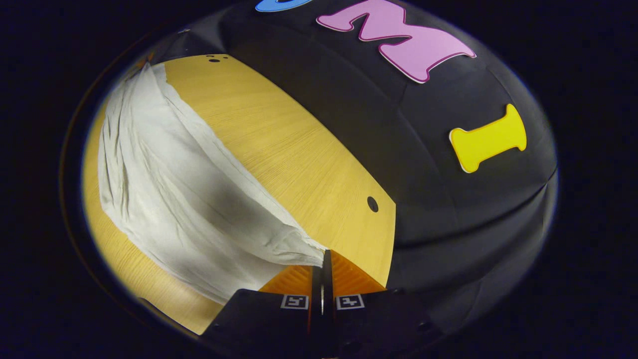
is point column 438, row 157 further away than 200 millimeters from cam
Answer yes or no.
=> yes
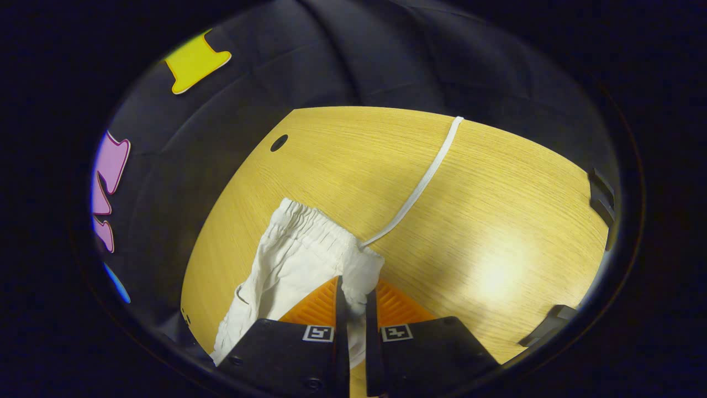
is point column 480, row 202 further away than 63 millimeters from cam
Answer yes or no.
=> yes
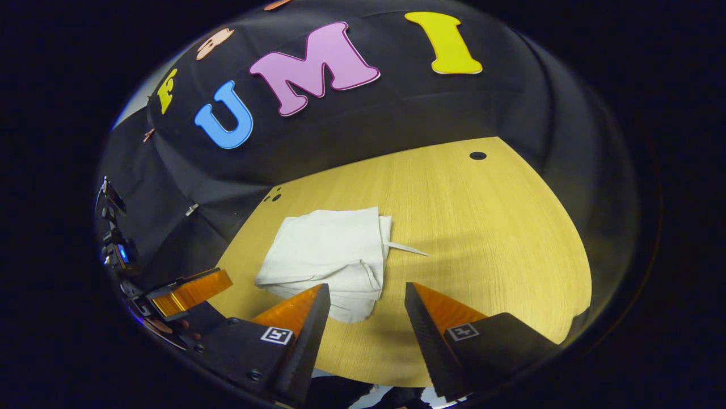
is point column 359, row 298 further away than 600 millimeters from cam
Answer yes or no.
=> no
